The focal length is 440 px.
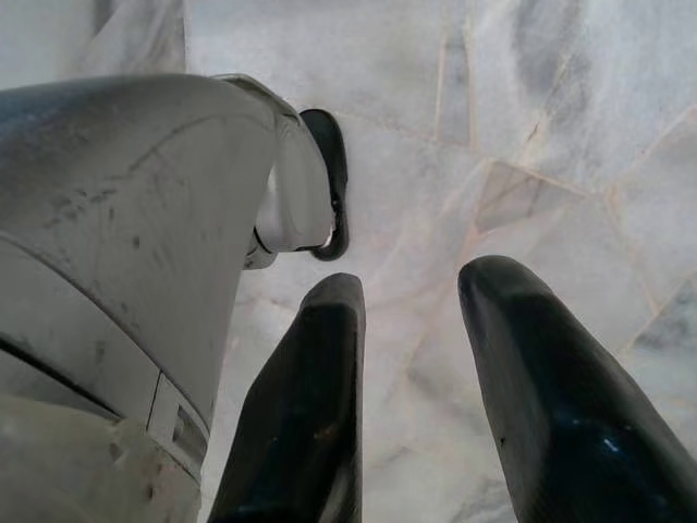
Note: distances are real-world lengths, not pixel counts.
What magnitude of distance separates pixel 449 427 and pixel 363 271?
0.299 m

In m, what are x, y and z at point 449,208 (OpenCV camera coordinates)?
(0.138, -0.061, 0.595)

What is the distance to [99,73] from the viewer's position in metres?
0.563

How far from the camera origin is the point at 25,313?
0.277 feet

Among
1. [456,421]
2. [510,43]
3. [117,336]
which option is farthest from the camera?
[456,421]

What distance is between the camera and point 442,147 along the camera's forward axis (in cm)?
57.3

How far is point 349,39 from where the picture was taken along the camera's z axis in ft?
1.771

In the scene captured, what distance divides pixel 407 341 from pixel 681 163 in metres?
0.436

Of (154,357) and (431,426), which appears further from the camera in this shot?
(431,426)

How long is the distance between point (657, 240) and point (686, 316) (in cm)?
13.1

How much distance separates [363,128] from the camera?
0.569 m

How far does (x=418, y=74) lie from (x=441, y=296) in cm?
30.3

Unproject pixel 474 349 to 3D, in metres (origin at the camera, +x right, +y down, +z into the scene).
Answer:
(0.028, 0.021, 0.095)

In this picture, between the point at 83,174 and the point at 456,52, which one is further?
the point at 456,52

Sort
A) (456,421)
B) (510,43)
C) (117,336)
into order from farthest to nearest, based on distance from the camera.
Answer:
(456,421)
(510,43)
(117,336)

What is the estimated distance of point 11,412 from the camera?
0.068 meters

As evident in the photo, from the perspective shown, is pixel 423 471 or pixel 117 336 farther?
pixel 423 471

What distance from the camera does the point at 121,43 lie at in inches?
21.68

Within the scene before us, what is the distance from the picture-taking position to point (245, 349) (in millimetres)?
674

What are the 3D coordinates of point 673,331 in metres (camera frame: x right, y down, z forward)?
(0.480, 0.115, 0.637)

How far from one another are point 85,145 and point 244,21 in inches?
19.68

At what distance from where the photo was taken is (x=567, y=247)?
60.6 centimetres

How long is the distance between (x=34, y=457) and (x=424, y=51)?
1.871 ft
